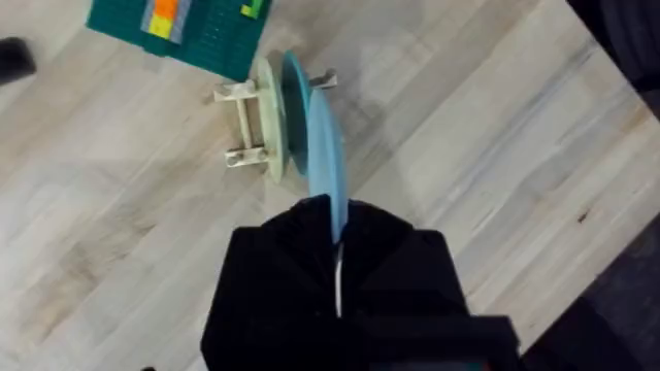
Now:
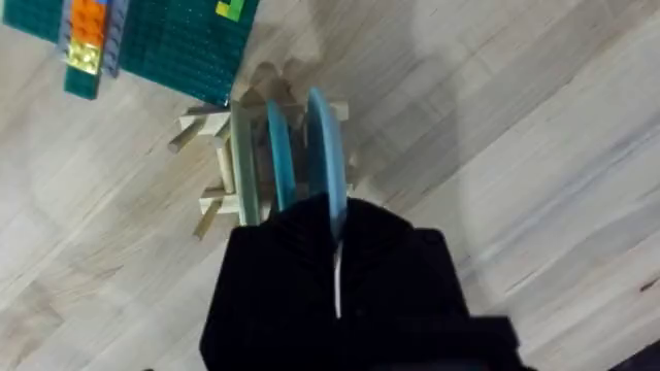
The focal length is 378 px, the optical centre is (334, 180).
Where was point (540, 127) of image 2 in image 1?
[474, 89]
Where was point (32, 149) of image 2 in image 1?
[93, 122]
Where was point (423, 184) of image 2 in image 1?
[396, 138]
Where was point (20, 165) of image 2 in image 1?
[81, 136]
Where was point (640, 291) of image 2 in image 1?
[579, 222]
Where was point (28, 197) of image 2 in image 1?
[83, 163]
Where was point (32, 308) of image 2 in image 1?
[70, 272]
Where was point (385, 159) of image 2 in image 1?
[366, 119]
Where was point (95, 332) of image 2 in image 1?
[126, 293]
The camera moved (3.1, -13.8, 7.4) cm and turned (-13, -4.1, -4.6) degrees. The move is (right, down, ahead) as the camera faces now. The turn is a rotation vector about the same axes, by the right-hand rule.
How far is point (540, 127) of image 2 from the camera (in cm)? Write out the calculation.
In image 1: (474, 89)
Lens distortion: small
Corrected for the turn = (474, 89) rotated by (13, 4.1, 4.6) degrees = (531, 1)
Parallax in y = 1 - 127 = -126 px
Pixels from centre = 1 - 180 = -179 px
Depth = (focal length * move down - pixels from centre * move ahead) / parallax = (378 * (-13.8) - (-179) * 7.4) / (-126) = (-5216.4 - (-1324.6)) / (-126) = -3891.8 / (-126) = 30.9 cm
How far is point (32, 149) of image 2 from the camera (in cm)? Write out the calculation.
In image 1: (93, 122)
Lens distortion: small
Corrected for the turn = (93, 122) rotated by (13, 4.1, 4.6) degrees = (124, 15)
Parallax in y = 15 - 149 = -134 px
Pixels from centre = 15 - 180 = -165 px
Depth = (focal length * move down - pixels from centre * move ahead) / parallax = (378 * (-13.8) - (-165) * 7.4) / (-134) = (-5216.4 - (-1221)) / (-134) = -3995.4 / (-134) = 29.8 cm
